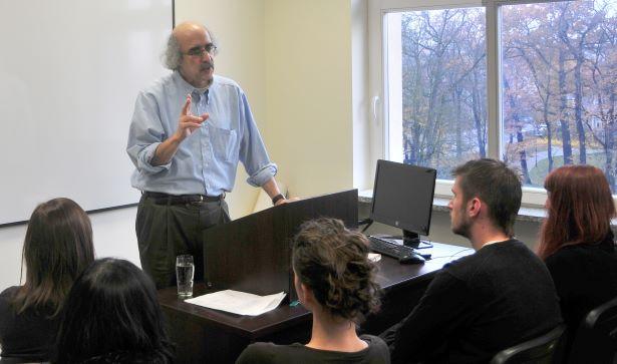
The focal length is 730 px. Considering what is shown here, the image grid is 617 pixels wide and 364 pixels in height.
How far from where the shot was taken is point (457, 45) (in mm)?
4211

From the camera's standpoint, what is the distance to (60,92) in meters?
3.46

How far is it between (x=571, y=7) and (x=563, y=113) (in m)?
0.55

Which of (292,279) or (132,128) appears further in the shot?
(132,128)

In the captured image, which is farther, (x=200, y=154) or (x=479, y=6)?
(x=479, y=6)

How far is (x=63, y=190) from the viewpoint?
3.51 meters

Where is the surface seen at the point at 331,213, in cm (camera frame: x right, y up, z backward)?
(9, -12, -276)

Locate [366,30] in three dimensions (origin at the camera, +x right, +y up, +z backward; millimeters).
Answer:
(360, 937, -4496)

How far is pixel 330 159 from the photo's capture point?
4539mm

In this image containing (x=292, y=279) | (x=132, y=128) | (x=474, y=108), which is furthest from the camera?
(x=474, y=108)

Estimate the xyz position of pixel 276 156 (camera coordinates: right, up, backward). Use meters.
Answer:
(-0.21, 0.16, -4.78)

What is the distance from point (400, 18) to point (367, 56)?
0.31 m

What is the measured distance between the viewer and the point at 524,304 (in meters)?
1.96

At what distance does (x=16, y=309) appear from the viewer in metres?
1.99

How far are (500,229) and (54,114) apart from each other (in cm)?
223

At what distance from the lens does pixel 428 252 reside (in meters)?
3.31

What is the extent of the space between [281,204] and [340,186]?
79.3 inches

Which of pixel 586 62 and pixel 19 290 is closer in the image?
pixel 19 290

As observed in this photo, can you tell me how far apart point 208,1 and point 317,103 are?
0.91 m

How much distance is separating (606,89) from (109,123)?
2.53 m

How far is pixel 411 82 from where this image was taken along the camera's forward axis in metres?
4.47

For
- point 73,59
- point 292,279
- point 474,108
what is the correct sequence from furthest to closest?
point 474,108 > point 73,59 > point 292,279

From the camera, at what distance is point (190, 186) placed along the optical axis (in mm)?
3021
